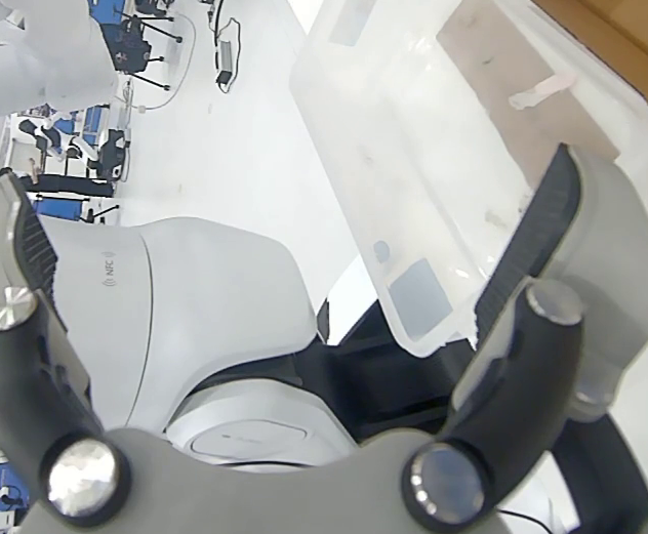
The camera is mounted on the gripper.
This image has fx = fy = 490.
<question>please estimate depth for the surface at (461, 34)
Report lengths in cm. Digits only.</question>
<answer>40.4</answer>
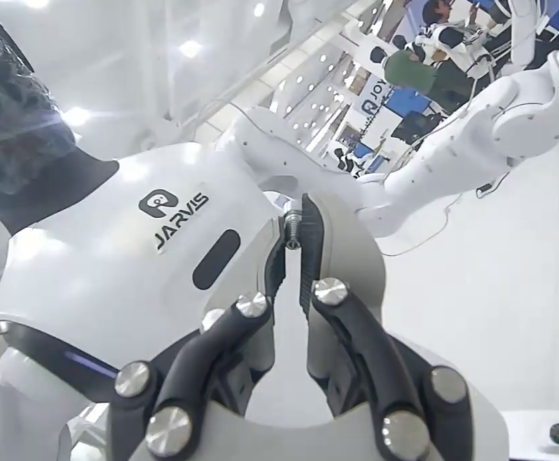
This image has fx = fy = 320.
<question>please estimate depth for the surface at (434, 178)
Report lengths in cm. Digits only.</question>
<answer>49.2</answer>
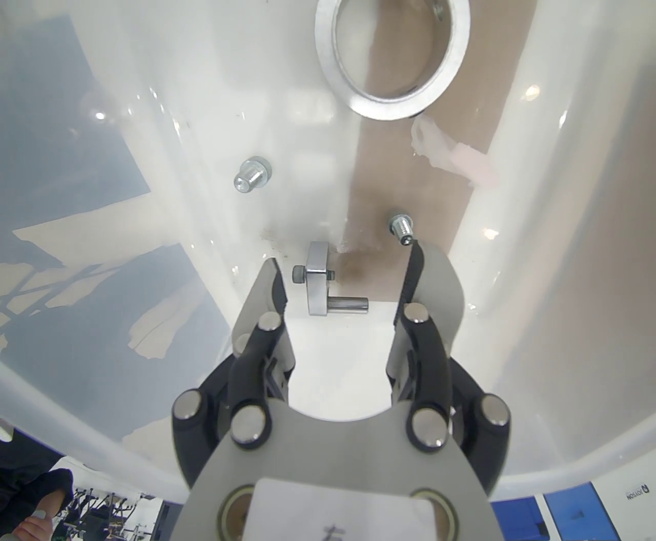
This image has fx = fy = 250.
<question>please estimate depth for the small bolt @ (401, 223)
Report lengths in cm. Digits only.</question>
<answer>12.6</answer>
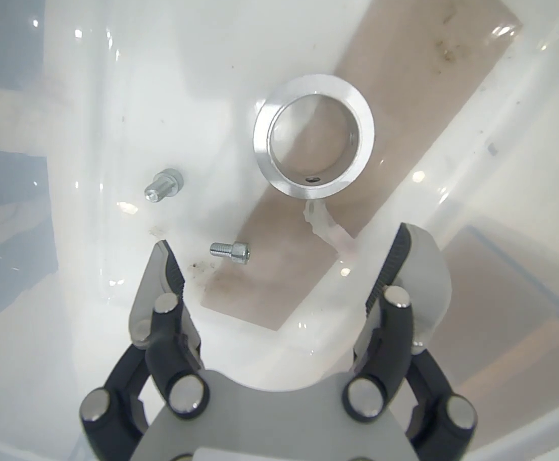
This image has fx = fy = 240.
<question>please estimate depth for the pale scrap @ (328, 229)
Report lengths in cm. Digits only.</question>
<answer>14.1</answer>
